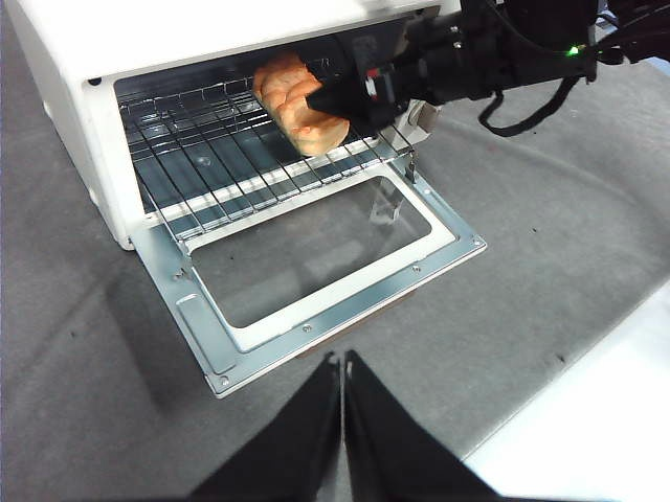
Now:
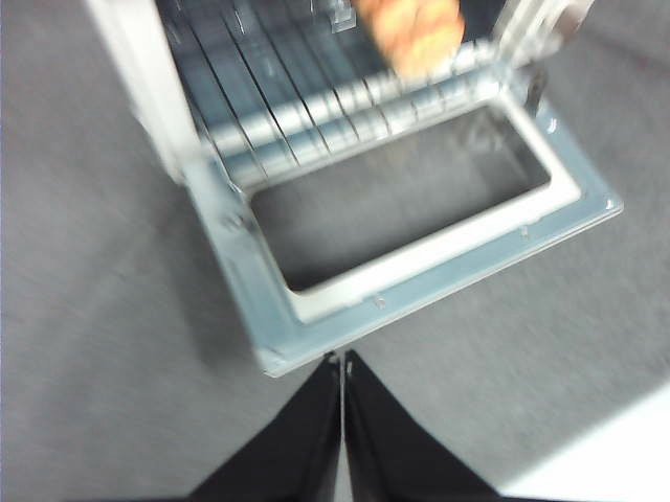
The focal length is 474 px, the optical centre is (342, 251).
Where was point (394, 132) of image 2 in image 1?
[306, 197]
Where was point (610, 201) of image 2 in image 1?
[477, 239]
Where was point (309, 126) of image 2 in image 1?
[238, 194]
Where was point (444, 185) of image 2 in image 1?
[352, 241]
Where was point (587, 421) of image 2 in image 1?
[490, 417]
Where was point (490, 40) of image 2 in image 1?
[373, 129]
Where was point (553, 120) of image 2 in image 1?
[427, 185]
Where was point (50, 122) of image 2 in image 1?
[2, 210]
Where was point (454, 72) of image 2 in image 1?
[351, 153]
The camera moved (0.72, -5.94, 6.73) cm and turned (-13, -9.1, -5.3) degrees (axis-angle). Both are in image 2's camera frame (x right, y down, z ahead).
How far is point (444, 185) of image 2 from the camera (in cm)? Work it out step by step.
In image 1: (352, 241)
Lens distortion: small
Without the rotation = (352, 241) rotated by (13, 9.1, 5.3) degrees = (436, 134)
Shift in y = 134 - 185 = -51 px
Pixels from centre = 134 - 251 = -117 px
Depth = (focal length * move down - pixels from centre * move ahead) / shift = (474 * (-5.94) - (-117) * 6.73) / (-51) = (-2815.56 - (-787.41)) / (-51) = -2028.15 / (-51) = 39.8 cm
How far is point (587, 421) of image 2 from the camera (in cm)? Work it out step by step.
In image 1: (490, 417)
Lens distortion: small
Without the rotation = (490, 417) rotated by (13, 9.1, 5.3) degrees = (555, 326)
Shift in y = 326 - 421 = -95 px
Pixels from centre = 326 - 251 = 75 px
Depth = (focal length * move down - pixels from centre * move ahead) / shift = (474 * (-5.94) - 75 * 6.73) / (-95) = (-2815.56 - 504.75) / (-95) = -3320.31 / (-95) = 35.0 cm
